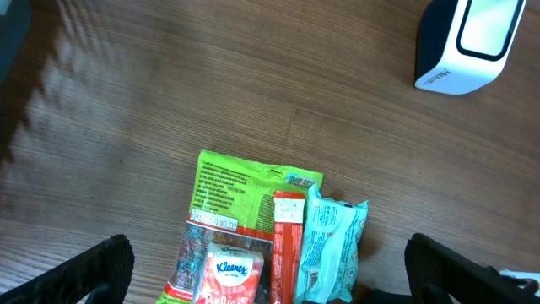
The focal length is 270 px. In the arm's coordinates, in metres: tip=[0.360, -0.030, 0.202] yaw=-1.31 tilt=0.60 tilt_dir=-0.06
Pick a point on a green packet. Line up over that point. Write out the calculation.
Green packet: at (237, 181)
Spot straight below the gripper: (229, 205)
Offset right in the image: about 0.007 m
Offset up in the image: about 0.024 m
Image right, in the arm's axes = (cos(yaw), sin(yaw)) = (cos(-1.31), sin(-1.31)) = (0.258, -0.966)
Image up, in the arm's axes = (-sin(yaw), cos(yaw)) = (0.966, 0.258)
Move = offset right * image right + offset up * image up = 0.007 * (0.258, -0.966) + 0.024 * (0.966, 0.258) = (0.025, -0.001) m
Target = tip + move = (0.360, -0.030) + (0.025, -0.001) = (0.385, -0.031) m
Distance to move = sqrt(0.025^2 + (-0.001)^2) = 0.025 m
Already lined up (within 0.02 m)? 0.025 >= 0.02, so no
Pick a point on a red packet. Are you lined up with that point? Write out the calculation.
Red packet: at (289, 201)
Spot straight below the gripper: (229, 205)
Offset right in the image: about 0.062 m
Offset up in the image: about 0.004 m
Image right, in the arm's axes = (cos(yaw), sin(yaw)) = (cos(-1.31), sin(-1.31)) = (0.258, -0.966)
Image up, in the arm's axes = (-sin(yaw), cos(yaw)) = (0.966, 0.258)
Move = offset right * image right + offset up * image up = 0.062 * (0.258, -0.966) + 0.004 * (0.966, 0.258) = (0.020, -0.059) m
Target = tip + move = (0.360, -0.030) + (0.020, -0.059) = (0.380, -0.089) m
Distance to move = sqrt(0.020^2 + (-0.059)^2) = 0.062 m
Lined up (within 0.02 m)? 0.062 >= 0.02, so no
